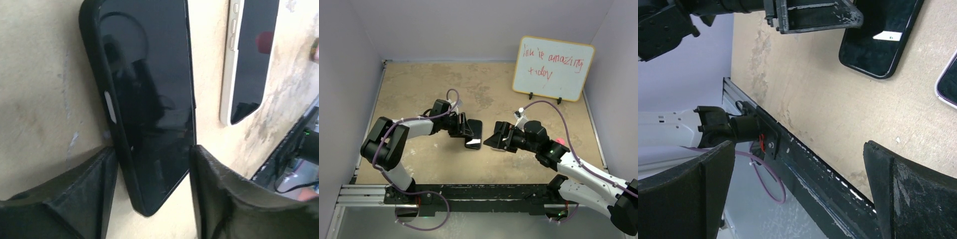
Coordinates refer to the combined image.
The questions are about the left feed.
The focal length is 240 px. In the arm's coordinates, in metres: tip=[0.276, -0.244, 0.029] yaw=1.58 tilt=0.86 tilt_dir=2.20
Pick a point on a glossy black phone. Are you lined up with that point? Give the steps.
Glossy black phone: at (150, 75)
Where the gripper would land, going straight down: (148, 146)
Gap right in the image ≈ 0.001 m
Gap up in the image ≈ 0.047 m
Image right, in the arm's axes = (cos(yaw), sin(yaw)) = (cos(1.58), sin(1.58)) = (-0.009, 1.000)
Image up, in the arm's axes = (-sin(yaw), cos(yaw)) = (-1.000, -0.009)
Move = gap right × image right + gap up × image up = 0.001 × (-0.009, 1.000) + 0.047 × (-1.000, -0.009) = (-0.047, 0.001) m
New position = tip + move = (0.276, -0.244) + (-0.047, 0.001) = (0.229, -0.243) m
Length of the move = √((-0.047)² + 0.001²) = 0.047 m
Lined up (within 0.02 m)? 0.047 ≥ 0.02, so no
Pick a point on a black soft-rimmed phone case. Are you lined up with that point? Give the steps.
Black soft-rimmed phone case: at (104, 75)
Where the gripper would land, going straight down: (148, 146)
Gap right in the image ≈ -0.027 m
Gap up in the image ≈ 0.051 m
Image right, in the arm's axes = (cos(yaw), sin(yaw)) = (cos(1.58), sin(1.58)) = (-0.009, 1.000)
Image up, in the arm's axes = (-sin(yaw), cos(yaw)) = (-1.000, -0.009)
Move = gap right × image right + gap up × image up = -0.027 × (-0.009, 1.000) + 0.051 × (-1.000, -0.009) = (-0.051, -0.027) m
New position = tip + move = (0.276, -0.244) + (-0.051, -0.027) = (0.225, -0.271) m
Length of the move = √((-0.051)² + (-0.027)²) = 0.058 m
Lined up (within 0.02 m)? 0.058 ≥ 0.02, so no
